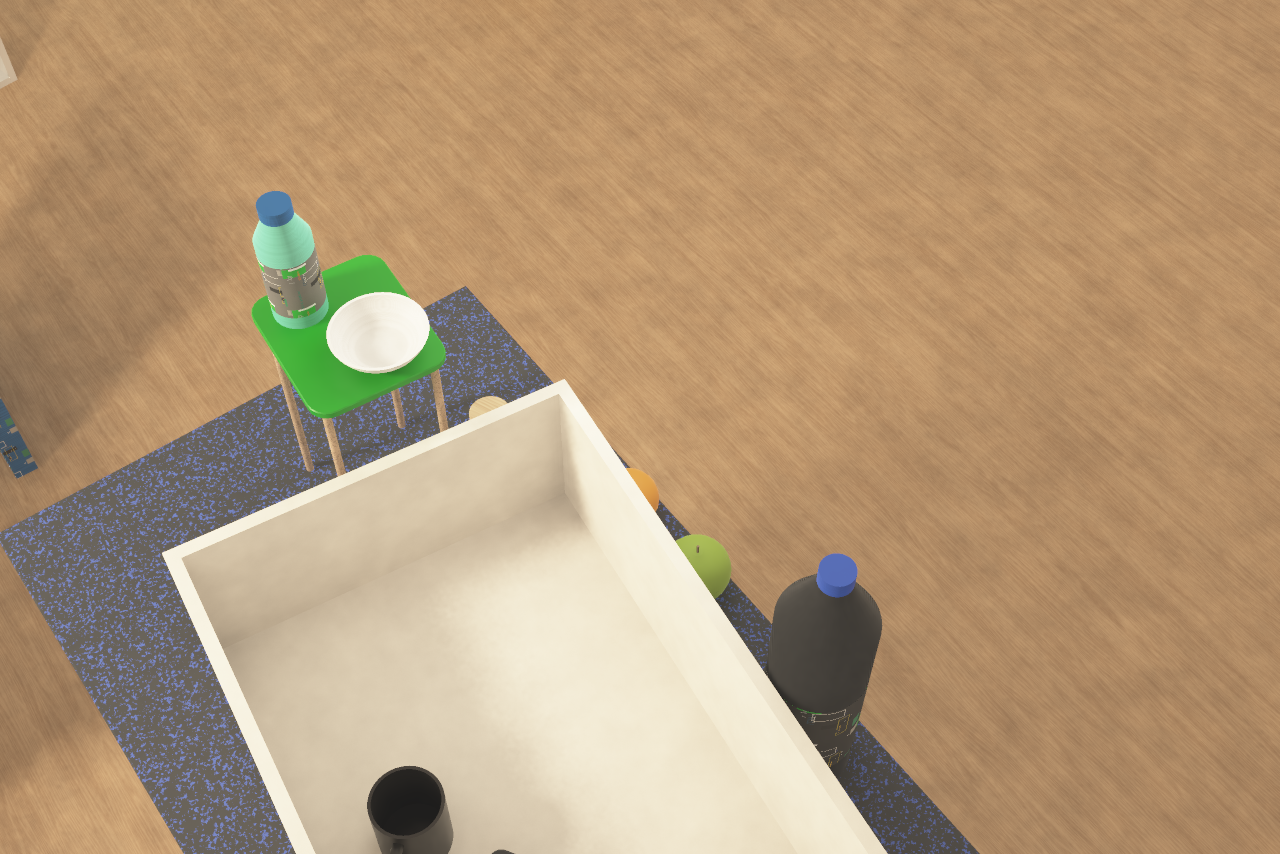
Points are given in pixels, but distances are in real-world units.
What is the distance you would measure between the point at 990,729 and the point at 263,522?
120.5 cm

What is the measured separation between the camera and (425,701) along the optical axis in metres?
1.467

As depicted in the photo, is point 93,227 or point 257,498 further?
point 93,227

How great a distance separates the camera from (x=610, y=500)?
4.802 feet

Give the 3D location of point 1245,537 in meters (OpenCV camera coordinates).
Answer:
(0.928, 0.169, 2.385)

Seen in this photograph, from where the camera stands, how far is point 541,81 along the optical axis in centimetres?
300.0

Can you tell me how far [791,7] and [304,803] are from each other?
85.96 inches

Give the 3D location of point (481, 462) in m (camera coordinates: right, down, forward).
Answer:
(-0.152, 0.034, 1.493)

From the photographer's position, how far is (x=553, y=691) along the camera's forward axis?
1.474m

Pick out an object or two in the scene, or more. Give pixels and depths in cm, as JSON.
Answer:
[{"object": "bottle", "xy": [825, 654], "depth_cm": 122.7}]

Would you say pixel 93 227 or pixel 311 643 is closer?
pixel 311 643

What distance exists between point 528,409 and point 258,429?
358mm

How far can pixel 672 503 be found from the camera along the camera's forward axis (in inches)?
95.20

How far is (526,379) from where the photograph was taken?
5.584 ft

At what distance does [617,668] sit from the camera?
4.884 feet

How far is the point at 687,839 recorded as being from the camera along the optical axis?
138.7 cm

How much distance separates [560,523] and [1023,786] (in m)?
0.914

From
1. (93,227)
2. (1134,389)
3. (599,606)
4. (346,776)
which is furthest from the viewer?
(93,227)
